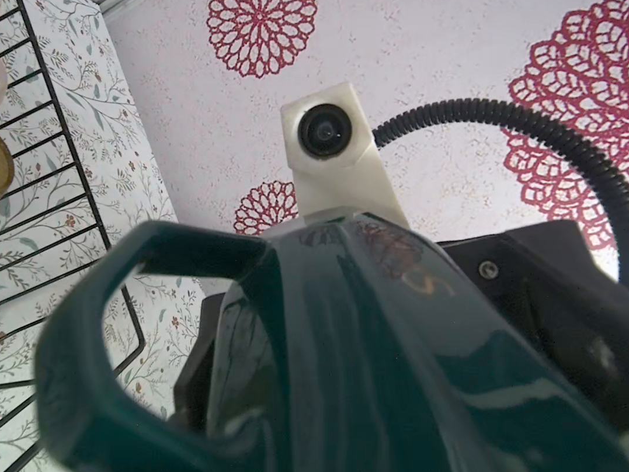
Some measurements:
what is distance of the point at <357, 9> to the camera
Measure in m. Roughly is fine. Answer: 0.69 metres
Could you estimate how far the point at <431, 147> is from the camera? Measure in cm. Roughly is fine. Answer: 73 centimetres
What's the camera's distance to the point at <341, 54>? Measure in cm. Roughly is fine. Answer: 71 centimetres
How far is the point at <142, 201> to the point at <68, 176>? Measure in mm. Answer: 152 millimetres
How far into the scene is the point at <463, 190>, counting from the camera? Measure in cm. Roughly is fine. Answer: 74 centimetres
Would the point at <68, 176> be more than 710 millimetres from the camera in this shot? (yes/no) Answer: no
